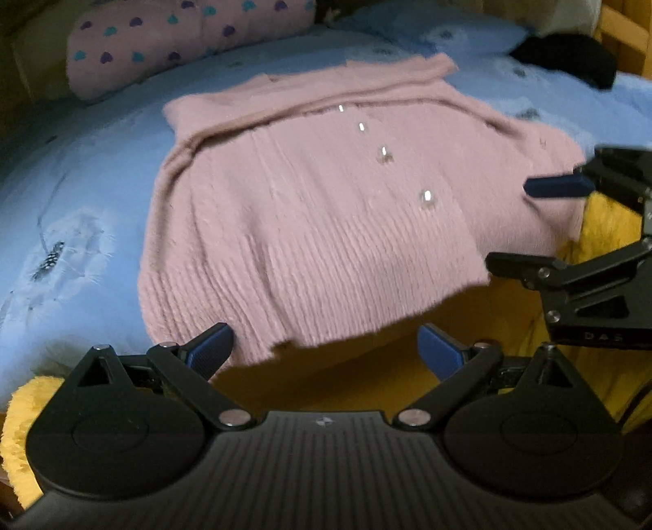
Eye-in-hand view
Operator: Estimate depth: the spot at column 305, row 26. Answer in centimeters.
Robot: 83.1 centimeters
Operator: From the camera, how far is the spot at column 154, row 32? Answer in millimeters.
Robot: 621 millimeters
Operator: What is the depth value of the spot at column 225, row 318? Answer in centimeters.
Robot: 15.0 centimeters
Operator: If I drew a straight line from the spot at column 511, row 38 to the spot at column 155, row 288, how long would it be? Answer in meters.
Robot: 0.944 meters
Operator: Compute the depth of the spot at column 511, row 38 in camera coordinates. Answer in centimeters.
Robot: 54.7 centimeters
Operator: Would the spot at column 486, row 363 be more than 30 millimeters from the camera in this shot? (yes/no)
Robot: yes
